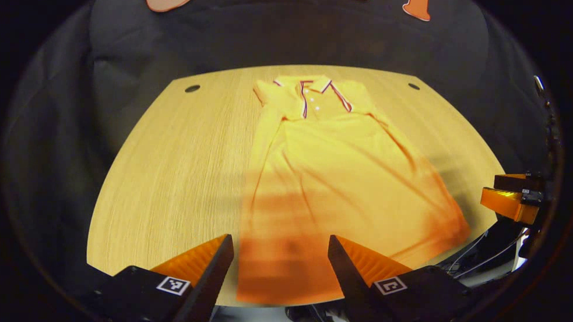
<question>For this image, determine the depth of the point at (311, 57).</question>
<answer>I'd say 0.597 meters.</answer>
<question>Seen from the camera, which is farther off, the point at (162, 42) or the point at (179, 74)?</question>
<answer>Looks like the point at (179, 74).</answer>
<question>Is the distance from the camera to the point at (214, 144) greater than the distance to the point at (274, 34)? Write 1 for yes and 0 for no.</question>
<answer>0</answer>
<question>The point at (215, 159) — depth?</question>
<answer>It's roughly 0.295 meters from the lens.</answer>
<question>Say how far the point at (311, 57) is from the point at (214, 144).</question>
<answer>0.540 meters</answer>
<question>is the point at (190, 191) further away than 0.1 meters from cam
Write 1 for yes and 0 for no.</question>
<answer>1</answer>
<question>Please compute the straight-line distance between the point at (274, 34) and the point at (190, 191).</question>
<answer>They're about 0.607 meters apart.</answer>
